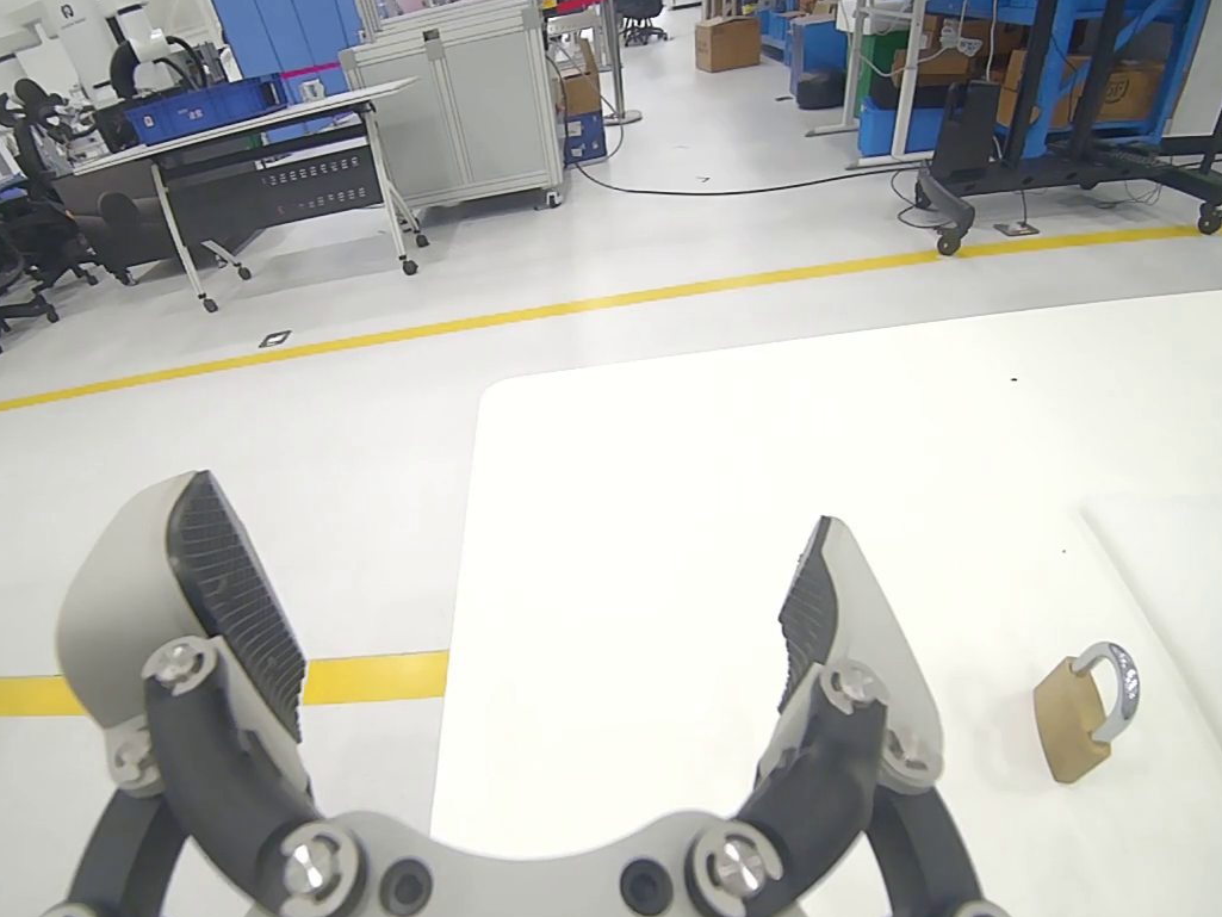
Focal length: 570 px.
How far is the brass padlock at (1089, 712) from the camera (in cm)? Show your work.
Real size ≈ 4.0 cm
Edges: (1064, 661), (1110, 752)
Size in the image = √((1110 - 1064)² + (752 - 661)²) = 102 px
Distance from the camera = focal length · real size / size in the image = 570 · 4.0 / 102 = 22.4 cm
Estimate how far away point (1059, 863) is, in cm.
21.4
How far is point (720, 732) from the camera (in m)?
0.28
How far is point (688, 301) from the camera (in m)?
2.08
